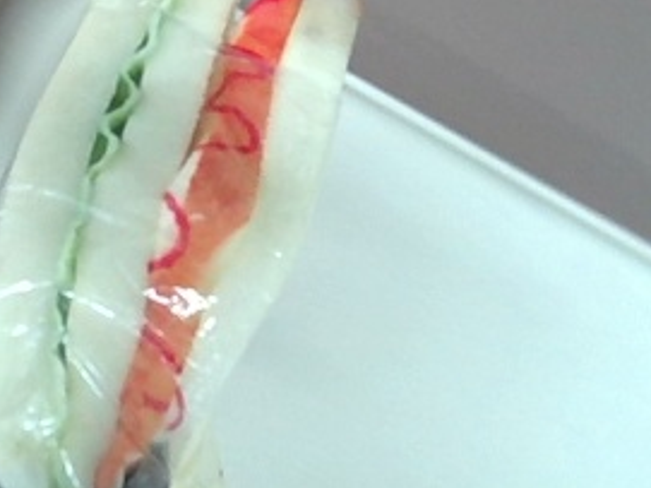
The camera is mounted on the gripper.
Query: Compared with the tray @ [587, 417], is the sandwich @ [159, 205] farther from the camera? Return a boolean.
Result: False
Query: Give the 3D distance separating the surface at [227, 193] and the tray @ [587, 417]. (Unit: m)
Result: 0.221
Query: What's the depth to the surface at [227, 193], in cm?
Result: 15.2
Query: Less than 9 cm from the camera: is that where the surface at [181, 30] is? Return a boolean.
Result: False
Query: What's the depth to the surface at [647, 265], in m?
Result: 0.321
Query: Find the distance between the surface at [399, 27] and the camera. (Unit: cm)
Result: 27.5
